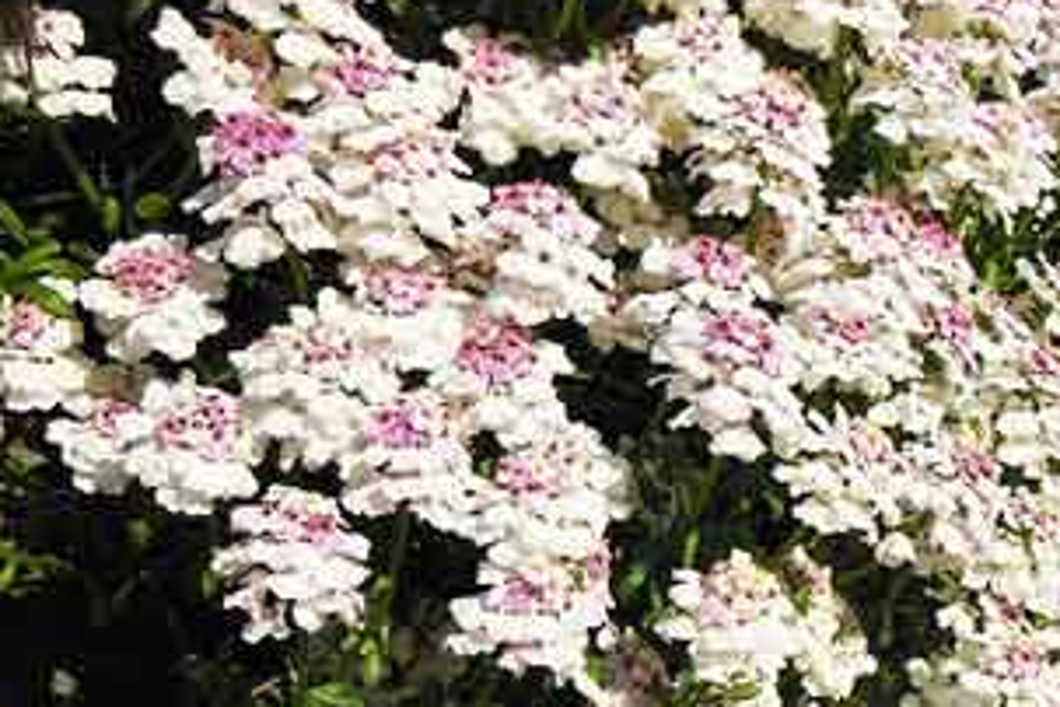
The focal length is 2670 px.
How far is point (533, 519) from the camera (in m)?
0.88
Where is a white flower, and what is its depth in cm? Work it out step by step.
Location: (292, 565)
Opposite edges: (274, 488), (309, 631)
Apparent size = √((309 − 274)² + (631 − 488)²) = 147 px
Physical size ≈ 4.8 cm
Depth = focal length × physical size ÷ apparent size = 2670 × 4.8 ÷ 147 = 87.2 cm
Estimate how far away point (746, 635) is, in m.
0.92
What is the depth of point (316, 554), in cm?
86.2
